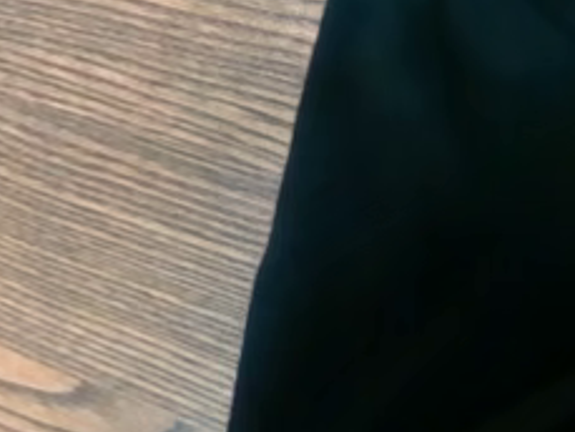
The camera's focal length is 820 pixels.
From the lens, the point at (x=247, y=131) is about 0.239 m away.
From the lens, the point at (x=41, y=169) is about 0.270 m away.
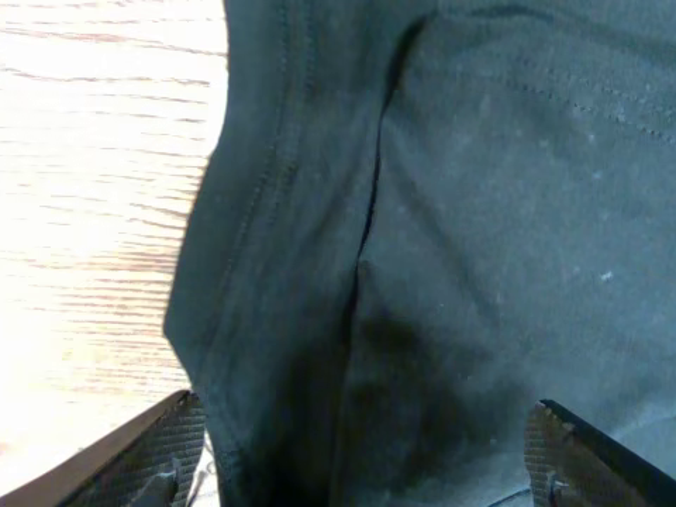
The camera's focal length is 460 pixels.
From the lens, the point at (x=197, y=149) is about 0.156 m away.
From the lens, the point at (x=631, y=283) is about 0.159 m away.
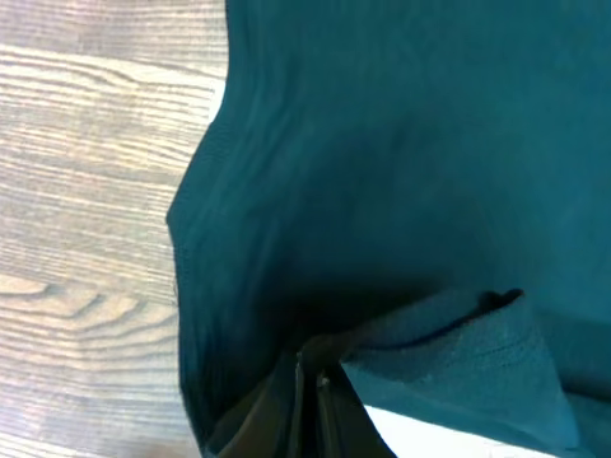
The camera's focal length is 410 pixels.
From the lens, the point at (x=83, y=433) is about 0.303 m away.
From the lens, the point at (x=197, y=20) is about 0.270 m away.
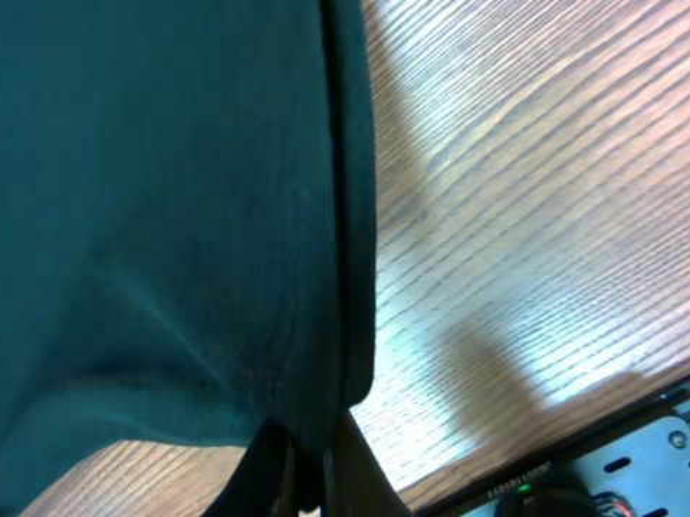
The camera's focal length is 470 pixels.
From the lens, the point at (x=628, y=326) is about 0.300 m away.
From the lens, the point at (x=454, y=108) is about 0.281 m away.
